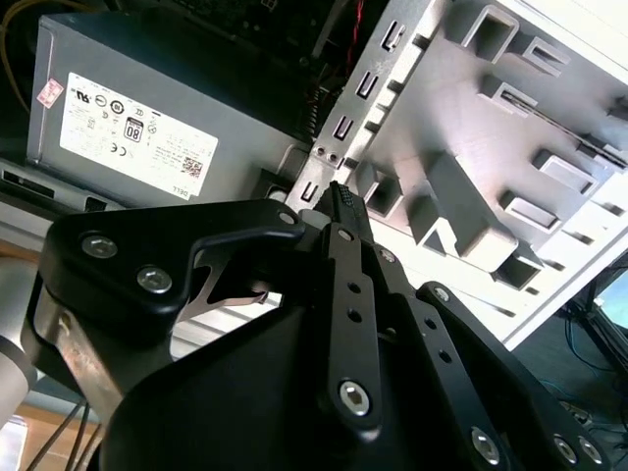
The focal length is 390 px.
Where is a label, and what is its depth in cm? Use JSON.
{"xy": [114, 131], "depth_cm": 20.3}
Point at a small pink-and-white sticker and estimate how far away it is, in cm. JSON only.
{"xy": [53, 88], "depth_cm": 19.2}
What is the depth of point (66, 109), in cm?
19.7
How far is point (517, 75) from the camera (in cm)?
31.9
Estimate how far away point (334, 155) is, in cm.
19.1
